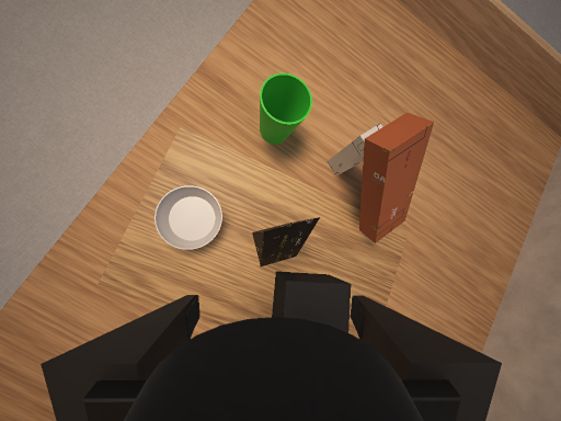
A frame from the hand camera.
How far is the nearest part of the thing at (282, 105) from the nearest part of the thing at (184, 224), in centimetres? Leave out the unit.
14
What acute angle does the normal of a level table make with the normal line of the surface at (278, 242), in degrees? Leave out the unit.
69
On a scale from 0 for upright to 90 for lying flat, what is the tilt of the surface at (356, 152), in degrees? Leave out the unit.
0
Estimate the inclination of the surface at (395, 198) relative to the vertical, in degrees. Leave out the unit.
42
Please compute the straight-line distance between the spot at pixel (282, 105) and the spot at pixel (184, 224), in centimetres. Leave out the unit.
28
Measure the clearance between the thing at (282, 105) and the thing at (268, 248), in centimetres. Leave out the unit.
15
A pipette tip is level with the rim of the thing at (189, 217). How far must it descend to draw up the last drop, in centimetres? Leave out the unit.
3
